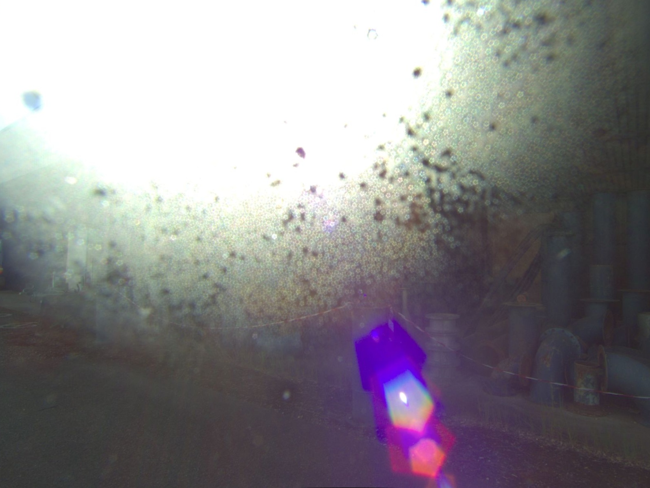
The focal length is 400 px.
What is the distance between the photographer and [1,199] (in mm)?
25944

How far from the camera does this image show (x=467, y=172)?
555 inches

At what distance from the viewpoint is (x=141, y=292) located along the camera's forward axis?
28.8 feet

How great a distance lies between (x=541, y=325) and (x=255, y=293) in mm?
4156

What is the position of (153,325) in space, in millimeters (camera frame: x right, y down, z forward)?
(-3070, 1404, 7302)

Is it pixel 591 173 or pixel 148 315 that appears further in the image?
pixel 591 173

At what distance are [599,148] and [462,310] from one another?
5992mm

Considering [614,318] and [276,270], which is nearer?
[614,318]

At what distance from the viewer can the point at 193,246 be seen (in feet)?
37.9

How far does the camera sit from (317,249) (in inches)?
614

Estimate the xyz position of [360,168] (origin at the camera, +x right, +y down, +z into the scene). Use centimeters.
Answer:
(134, -267, 1468)

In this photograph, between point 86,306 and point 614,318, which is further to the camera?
point 86,306

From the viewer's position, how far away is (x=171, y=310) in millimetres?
7690

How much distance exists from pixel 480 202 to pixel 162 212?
13215mm

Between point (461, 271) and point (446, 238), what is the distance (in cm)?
280

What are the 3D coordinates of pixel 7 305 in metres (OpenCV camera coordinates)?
(-9.87, 1.85, 12.97)

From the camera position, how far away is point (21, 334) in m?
8.04

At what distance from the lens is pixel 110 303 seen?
7.28 meters

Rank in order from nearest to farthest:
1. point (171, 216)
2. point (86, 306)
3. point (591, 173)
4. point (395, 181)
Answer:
point (86, 306)
point (171, 216)
point (591, 173)
point (395, 181)

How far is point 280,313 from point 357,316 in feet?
4.96

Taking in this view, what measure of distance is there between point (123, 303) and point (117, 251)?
45.8 inches

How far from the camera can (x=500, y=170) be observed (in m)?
13.5

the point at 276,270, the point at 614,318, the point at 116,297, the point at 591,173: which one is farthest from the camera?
the point at 591,173
